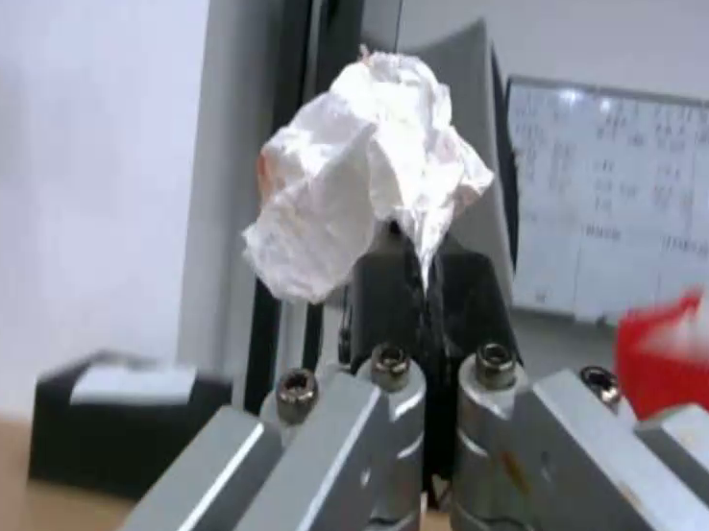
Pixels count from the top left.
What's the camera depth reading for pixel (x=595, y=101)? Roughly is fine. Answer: ~8 ft
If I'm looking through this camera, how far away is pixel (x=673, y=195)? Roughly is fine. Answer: ~8 ft
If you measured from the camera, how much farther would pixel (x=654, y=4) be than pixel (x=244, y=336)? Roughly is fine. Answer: ~5 ft
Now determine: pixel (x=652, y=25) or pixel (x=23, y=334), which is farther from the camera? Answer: pixel (x=652, y=25)
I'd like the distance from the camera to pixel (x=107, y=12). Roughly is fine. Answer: ~2 ft
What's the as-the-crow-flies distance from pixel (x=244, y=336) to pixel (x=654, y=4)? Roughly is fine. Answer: ~9 ft
